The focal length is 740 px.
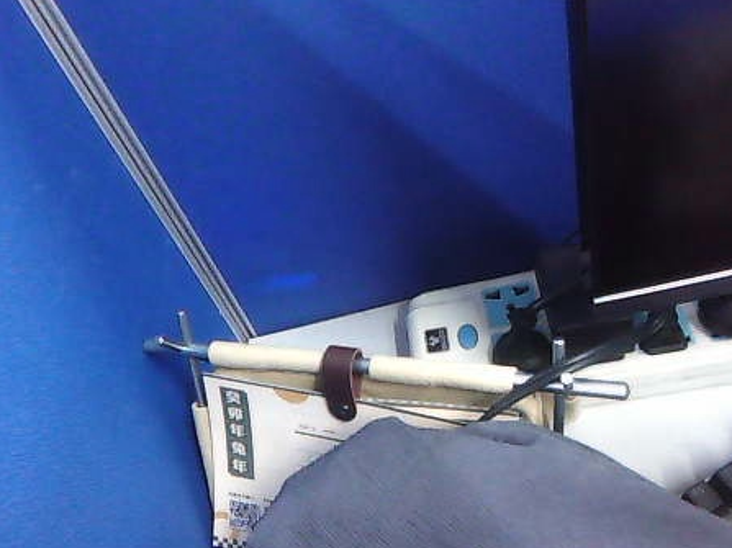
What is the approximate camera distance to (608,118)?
0.899 feet

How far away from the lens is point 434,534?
27.8cm

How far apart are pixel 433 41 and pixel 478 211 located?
0.140m

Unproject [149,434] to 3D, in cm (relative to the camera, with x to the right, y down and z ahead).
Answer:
(-11.5, 8.6, 39.4)

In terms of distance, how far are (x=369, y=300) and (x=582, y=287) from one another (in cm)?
24.0

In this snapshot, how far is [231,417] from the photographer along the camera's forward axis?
1.335 ft

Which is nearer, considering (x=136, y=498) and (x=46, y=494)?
(x=46, y=494)

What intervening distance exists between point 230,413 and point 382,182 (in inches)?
7.30

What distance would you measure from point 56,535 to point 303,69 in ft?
0.900

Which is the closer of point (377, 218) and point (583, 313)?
point (583, 313)

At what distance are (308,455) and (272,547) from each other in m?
0.107

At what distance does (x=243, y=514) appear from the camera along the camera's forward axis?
16.89 inches

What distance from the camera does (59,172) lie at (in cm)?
36.9

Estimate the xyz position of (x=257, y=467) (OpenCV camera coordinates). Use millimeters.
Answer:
(-60, 108, 414)

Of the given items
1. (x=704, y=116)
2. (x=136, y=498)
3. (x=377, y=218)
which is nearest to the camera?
(x=704, y=116)

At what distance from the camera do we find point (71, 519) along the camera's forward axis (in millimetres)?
306

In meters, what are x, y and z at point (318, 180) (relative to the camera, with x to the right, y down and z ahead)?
(-0.032, -0.062, 0.491)

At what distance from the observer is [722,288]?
35.6 centimetres

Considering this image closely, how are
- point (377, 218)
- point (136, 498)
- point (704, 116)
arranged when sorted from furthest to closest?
point (377, 218), point (136, 498), point (704, 116)

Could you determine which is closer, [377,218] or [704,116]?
[704,116]

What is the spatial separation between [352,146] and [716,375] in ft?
0.849

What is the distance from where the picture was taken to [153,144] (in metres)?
0.455

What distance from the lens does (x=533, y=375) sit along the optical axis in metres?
0.360
